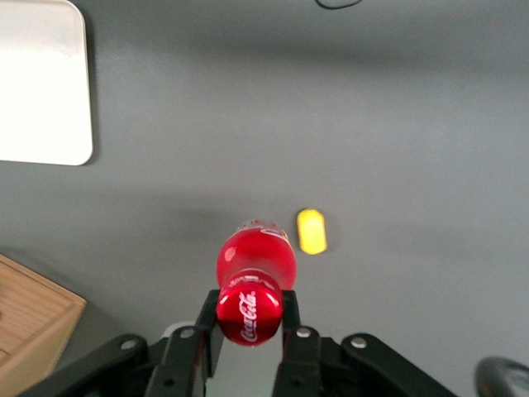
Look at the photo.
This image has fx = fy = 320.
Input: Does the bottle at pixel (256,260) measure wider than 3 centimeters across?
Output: Yes.
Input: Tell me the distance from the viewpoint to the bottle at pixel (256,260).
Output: Depth: 16.4 centimeters.
